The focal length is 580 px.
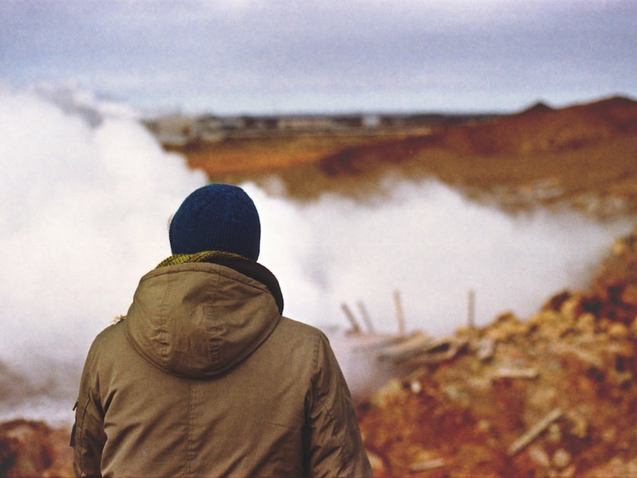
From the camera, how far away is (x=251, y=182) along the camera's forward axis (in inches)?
379

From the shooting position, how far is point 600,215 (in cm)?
881

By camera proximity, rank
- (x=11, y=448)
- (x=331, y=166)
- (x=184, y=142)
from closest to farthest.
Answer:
(x=11, y=448)
(x=184, y=142)
(x=331, y=166)

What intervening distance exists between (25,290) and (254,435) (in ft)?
11.3

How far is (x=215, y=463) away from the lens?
1371 millimetres

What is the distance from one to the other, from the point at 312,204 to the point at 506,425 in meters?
5.36

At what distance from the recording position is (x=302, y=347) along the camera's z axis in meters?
1.41

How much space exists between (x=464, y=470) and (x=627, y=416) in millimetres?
1691

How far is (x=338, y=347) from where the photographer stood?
5.45 metres

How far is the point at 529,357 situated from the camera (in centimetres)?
618

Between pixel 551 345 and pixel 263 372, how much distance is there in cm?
567

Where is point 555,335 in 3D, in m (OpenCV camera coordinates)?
(2.63, 1.07, 6.49)

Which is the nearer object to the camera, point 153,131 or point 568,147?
point 153,131

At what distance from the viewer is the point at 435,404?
18.5ft

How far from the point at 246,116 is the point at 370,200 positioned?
9.79 feet

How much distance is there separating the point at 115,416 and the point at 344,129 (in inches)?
329

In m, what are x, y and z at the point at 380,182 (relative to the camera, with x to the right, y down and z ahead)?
(1.13, -1.03, 10.72)

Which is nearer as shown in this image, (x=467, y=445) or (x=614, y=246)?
(x=467, y=445)

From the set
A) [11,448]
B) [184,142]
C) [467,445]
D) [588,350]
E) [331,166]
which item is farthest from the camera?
[331,166]

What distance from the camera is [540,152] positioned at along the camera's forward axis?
11.1 metres

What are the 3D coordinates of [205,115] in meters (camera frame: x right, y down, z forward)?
(-1.40, -1.53, 7.24)

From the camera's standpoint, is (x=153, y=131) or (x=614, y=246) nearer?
(x=153, y=131)

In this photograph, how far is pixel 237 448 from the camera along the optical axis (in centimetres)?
137
